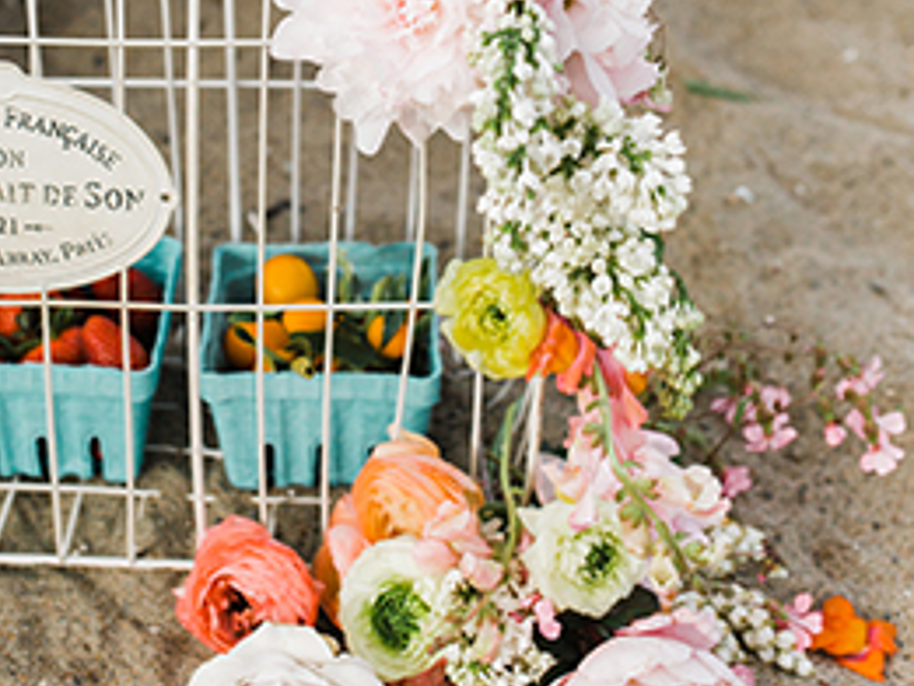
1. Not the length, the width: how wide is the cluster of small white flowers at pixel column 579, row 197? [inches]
Probably around 3.2 inches.
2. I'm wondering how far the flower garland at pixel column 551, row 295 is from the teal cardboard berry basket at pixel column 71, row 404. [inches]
About 10.5 inches, straight-line.
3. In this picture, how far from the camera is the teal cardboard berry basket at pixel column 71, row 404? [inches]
Roughly 43.2 inches from the viewpoint.
